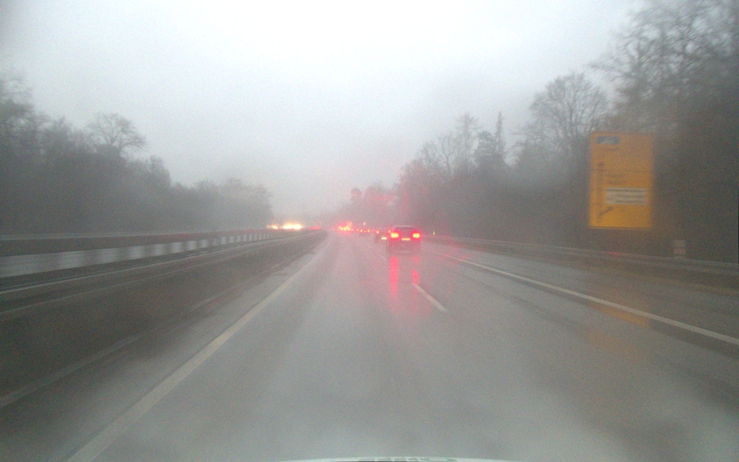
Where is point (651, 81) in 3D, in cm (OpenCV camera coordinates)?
(1160, -584, 2618)

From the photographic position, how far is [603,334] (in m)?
26.7

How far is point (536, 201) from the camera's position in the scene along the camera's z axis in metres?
27.4

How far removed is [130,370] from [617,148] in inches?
962

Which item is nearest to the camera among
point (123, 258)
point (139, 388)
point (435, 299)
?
point (139, 388)

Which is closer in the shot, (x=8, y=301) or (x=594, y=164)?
(x=8, y=301)

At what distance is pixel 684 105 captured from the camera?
25973 millimetres

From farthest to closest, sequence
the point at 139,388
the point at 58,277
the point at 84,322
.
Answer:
the point at 58,277 > the point at 84,322 > the point at 139,388

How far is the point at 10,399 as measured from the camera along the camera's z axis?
5148 millimetres

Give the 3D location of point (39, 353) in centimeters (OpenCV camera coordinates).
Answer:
(-345, 124, 639)

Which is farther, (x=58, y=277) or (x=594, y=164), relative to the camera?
(x=594, y=164)

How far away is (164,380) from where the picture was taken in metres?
5.98

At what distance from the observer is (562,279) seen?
27149 mm

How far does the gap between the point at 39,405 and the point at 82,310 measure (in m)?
3.15

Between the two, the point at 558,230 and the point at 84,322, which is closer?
the point at 84,322

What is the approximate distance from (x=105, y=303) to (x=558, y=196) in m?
22.3

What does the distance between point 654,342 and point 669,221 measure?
495cm

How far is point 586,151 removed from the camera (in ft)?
88.1

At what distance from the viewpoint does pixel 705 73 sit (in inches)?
1004

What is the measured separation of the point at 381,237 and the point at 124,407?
55.3 metres

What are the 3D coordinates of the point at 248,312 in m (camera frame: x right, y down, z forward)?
(-2.20, 1.42, 10.79)

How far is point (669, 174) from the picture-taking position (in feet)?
86.7

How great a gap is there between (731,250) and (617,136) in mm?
6300
